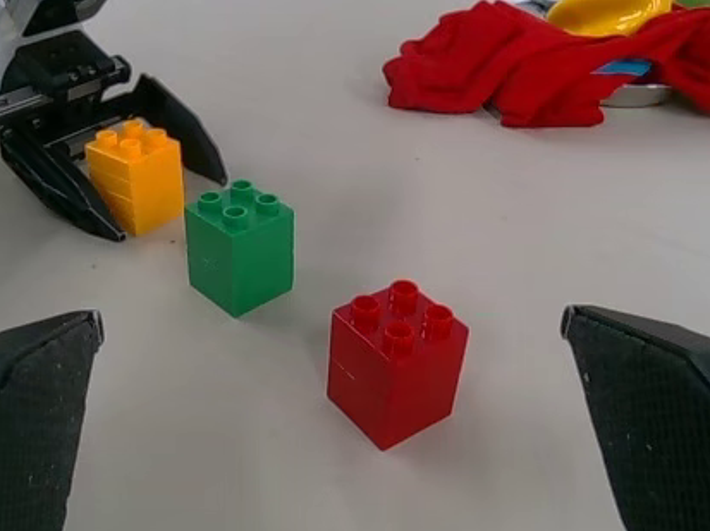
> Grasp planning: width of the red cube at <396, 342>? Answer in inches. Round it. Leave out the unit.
2
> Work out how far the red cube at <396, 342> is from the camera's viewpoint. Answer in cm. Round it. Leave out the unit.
19
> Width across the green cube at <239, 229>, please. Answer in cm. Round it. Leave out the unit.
4
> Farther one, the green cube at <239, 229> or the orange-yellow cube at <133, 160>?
orange-yellow cube
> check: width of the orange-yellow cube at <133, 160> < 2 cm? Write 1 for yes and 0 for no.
0
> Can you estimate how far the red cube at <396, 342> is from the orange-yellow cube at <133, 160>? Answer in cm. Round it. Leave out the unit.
16
